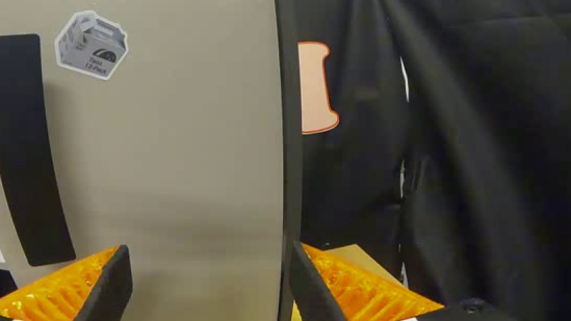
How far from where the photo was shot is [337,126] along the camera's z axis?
102.7 centimetres

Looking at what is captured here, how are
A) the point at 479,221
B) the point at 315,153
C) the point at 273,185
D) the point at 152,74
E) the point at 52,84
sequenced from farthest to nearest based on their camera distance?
the point at 315,153
the point at 479,221
the point at 273,185
the point at 152,74
the point at 52,84

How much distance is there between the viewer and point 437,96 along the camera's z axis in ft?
2.91

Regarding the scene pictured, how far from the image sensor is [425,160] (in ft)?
3.25

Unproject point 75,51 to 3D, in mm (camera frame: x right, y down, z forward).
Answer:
(-145, -84, 185)

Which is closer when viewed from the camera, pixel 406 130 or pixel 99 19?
pixel 99 19

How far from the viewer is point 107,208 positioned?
23.1 centimetres

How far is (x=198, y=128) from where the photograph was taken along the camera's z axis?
0.25 metres

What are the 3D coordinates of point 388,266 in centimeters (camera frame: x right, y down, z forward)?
(37.1, 42.2, 107.2)

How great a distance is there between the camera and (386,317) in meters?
0.09

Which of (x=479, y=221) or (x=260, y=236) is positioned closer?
(x=260, y=236)

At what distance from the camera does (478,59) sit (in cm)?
73.9

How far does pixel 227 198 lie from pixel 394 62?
3.022 feet

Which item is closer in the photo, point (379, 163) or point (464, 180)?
point (464, 180)

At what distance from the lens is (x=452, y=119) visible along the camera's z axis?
85.1cm

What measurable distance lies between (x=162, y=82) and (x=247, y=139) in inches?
3.56

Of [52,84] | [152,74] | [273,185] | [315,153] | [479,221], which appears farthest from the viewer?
[315,153]

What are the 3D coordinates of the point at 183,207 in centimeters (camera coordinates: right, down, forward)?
(-8.3, 4.6, 26.6)

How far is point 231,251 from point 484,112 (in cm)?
77.9

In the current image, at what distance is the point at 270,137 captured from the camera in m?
0.29

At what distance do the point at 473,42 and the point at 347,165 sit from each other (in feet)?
1.85

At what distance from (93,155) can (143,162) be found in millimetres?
40

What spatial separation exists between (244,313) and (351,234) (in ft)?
2.56
